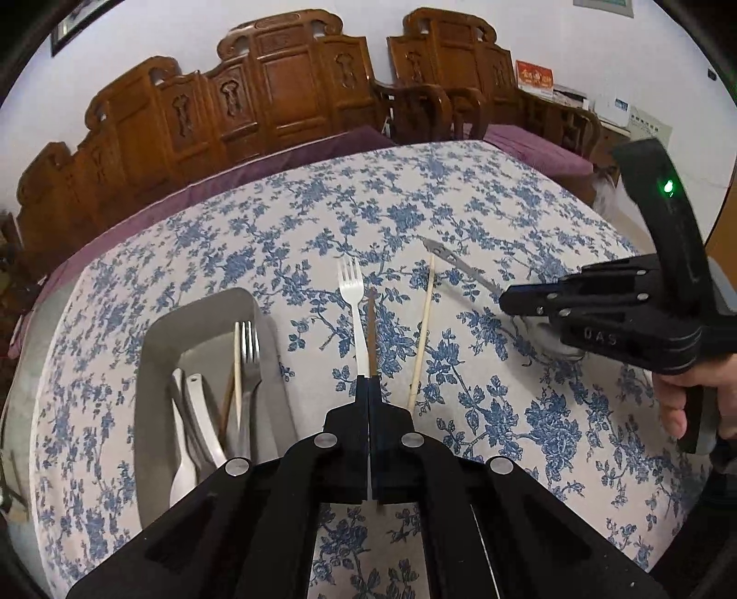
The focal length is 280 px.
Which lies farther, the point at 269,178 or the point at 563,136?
the point at 563,136

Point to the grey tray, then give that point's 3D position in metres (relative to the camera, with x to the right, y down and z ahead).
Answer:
(207, 314), at (-0.150, 0.000, 0.235)

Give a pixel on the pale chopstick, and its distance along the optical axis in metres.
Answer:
(423, 332), 0.242 metres

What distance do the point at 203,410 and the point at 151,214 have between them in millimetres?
1032

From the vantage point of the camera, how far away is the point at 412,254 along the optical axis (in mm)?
313

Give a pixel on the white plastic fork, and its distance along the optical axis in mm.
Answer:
(353, 304), 271 mm

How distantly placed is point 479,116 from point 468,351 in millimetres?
727

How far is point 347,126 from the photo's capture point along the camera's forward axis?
997 millimetres

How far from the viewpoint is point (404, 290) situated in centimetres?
28.0

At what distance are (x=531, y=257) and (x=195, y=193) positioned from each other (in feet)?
3.42

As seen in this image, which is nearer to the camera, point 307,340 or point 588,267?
point 588,267

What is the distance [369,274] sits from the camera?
0.980ft

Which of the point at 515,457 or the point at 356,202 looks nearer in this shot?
the point at 515,457

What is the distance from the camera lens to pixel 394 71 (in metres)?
0.92

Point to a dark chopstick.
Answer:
(371, 332)

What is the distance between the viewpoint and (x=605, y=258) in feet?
0.96

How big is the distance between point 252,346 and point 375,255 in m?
0.17

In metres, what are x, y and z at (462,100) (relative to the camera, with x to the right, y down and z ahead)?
(0.280, -0.633, 0.631)

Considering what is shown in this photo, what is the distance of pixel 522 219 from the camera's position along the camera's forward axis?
0.35m

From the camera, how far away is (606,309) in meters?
0.11

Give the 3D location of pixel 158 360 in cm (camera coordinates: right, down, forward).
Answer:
(-19.9, 4.4, 21.4)
